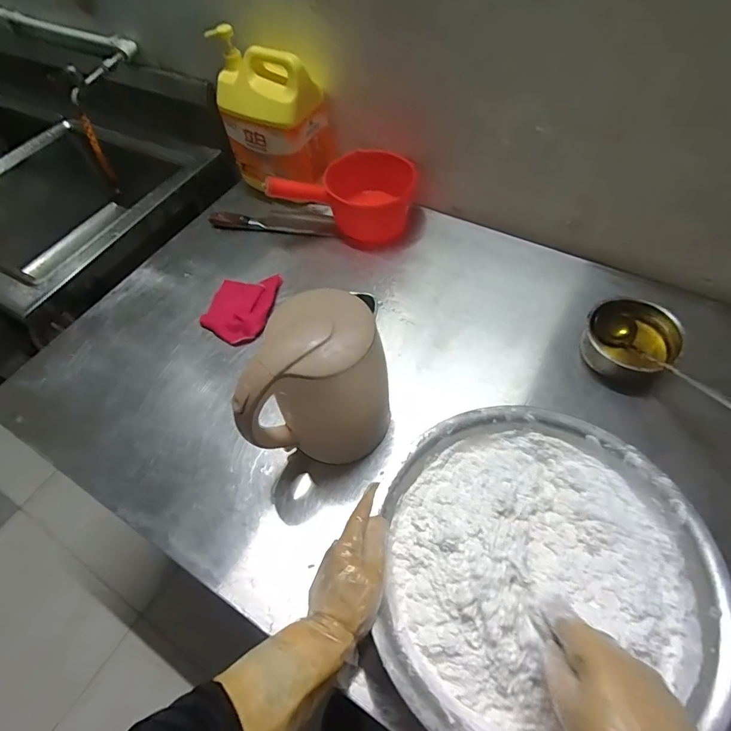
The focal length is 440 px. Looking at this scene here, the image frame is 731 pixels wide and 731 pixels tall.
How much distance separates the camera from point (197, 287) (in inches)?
34.21

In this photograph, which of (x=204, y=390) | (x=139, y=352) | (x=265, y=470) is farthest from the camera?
(x=139, y=352)

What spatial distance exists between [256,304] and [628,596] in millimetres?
694

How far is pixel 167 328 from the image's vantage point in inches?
32.13

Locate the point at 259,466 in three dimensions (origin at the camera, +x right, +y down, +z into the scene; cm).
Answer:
(-15.7, 14.9, 65.0)

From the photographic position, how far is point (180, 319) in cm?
81.9

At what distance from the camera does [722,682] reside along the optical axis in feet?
1.35

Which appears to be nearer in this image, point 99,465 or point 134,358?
point 99,465

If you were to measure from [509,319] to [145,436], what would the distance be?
0.67m

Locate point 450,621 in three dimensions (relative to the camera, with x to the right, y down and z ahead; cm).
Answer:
(9.1, 27.2, 46.6)

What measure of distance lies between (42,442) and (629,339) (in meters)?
0.95

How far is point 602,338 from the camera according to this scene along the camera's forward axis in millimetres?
711

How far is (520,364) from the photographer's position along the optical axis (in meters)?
0.77

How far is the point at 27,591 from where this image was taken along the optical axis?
137.8 centimetres

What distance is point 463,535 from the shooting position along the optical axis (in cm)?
48.7

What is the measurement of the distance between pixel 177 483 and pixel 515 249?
79.2 cm

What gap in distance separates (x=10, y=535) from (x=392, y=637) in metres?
1.49

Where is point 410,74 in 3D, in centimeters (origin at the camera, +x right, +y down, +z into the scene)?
(12.8, -82.8, 124.9)

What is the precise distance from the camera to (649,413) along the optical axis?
0.66m

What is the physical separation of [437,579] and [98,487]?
20.24 inches

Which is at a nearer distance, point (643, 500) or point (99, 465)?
point (643, 500)

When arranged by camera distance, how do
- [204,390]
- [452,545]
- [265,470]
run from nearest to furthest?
[452,545], [265,470], [204,390]
